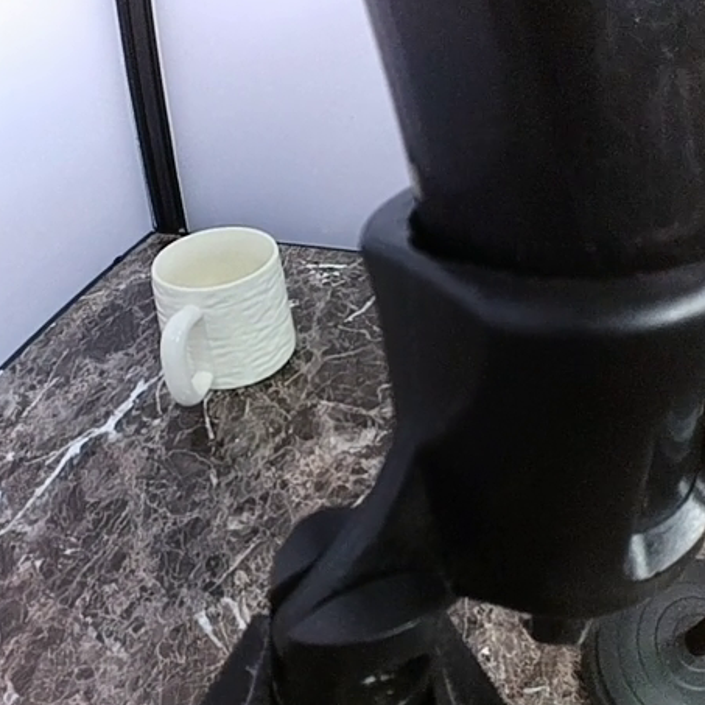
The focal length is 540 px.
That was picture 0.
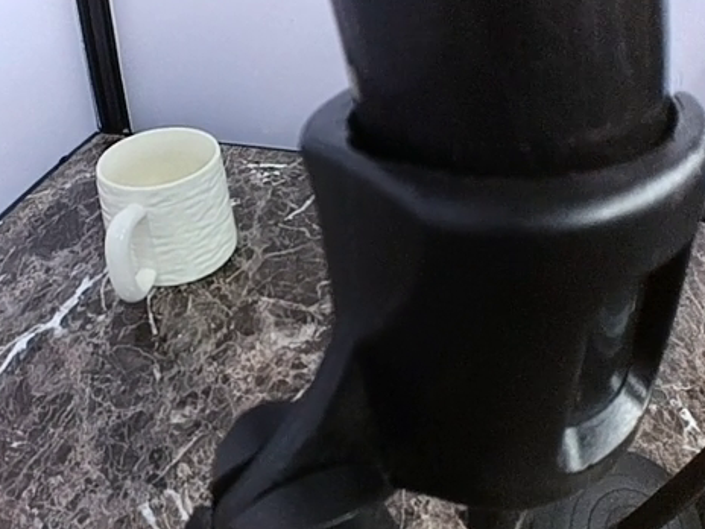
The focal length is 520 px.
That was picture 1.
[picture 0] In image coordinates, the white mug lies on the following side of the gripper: left.
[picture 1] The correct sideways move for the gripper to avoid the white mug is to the right.
